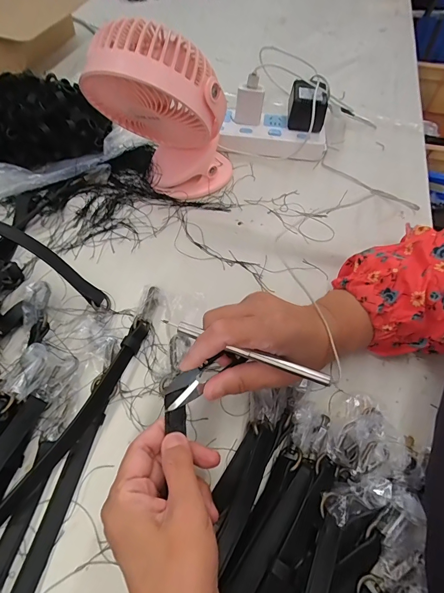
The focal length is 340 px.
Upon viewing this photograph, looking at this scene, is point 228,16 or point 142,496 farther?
point 228,16

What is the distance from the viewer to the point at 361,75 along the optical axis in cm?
64.9

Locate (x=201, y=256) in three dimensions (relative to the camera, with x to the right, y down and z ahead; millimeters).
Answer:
(-25, -47, 408)

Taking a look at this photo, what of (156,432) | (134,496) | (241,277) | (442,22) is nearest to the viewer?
(134,496)

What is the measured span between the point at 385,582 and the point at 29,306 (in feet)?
1.223

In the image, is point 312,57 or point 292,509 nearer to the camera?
point 292,509

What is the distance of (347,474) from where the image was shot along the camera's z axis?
0.284 m

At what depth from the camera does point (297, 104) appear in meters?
0.461

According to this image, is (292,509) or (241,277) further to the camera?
(241,277)

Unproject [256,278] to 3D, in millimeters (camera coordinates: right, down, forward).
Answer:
(40, -21, 396)

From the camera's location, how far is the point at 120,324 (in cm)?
35.3

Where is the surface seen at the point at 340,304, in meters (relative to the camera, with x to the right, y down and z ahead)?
(0.108, 0.007, 0.313)

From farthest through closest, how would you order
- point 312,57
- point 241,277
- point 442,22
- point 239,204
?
point 442,22, point 312,57, point 239,204, point 241,277

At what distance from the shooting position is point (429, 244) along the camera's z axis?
32.6 centimetres

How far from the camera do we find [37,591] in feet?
0.802

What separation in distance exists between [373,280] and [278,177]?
0.787ft

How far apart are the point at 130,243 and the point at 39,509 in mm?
272

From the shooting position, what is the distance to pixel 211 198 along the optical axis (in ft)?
1.474

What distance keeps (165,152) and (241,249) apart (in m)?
0.158

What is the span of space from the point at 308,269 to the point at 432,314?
0.139 metres

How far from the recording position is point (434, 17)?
4.594 ft

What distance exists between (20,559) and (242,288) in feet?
0.981

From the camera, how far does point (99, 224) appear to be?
41.8 cm
